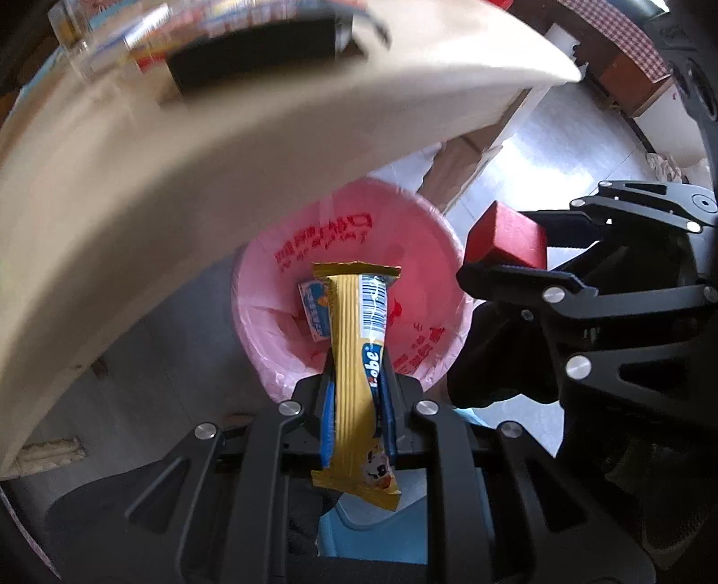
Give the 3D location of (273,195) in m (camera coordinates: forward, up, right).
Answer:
(0.151, 0.055, -0.051)

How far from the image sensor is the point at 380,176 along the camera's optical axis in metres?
0.608

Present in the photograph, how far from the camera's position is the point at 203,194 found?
0.326 ft

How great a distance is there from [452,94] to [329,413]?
182 millimetres

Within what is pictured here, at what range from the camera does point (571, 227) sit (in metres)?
0.095

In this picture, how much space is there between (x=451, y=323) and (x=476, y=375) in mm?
140

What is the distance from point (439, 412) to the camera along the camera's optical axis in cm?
7.5

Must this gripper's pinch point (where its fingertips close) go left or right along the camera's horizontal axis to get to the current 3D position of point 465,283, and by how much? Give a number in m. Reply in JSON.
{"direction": "right", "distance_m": 0.046}

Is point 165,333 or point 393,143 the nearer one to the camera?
point 393,143

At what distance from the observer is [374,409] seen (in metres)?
0.090

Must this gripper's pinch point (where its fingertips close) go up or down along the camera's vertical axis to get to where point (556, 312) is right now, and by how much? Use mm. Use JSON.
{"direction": "up", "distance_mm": 28}

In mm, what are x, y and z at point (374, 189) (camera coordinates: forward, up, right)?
(306, 115, 17)

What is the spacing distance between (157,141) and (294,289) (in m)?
0.372

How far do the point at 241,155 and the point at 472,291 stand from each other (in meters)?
0.113

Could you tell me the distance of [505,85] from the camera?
147 millimetres

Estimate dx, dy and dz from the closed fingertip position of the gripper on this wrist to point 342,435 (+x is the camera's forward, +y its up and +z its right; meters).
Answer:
(-0.045, -0.016, -0.005)

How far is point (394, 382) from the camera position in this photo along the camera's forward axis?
0.092 metres

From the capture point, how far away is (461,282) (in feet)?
0.375

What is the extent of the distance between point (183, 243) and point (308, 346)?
0.378 metres

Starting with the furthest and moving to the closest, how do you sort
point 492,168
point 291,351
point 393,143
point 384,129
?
1. point 492,168
2. point 291,351
3. point 393,143
4. point 384,129

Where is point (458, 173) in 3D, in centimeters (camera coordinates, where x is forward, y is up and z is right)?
(38.3, 18.0, 15.5)

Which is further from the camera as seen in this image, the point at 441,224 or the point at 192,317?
the point at 192,317

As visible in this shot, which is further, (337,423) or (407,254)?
(407,254)

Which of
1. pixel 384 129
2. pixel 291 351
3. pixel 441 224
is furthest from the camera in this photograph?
pixel 291 351

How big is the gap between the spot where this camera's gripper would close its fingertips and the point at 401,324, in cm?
31.9

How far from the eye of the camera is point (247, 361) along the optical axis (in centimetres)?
49.9
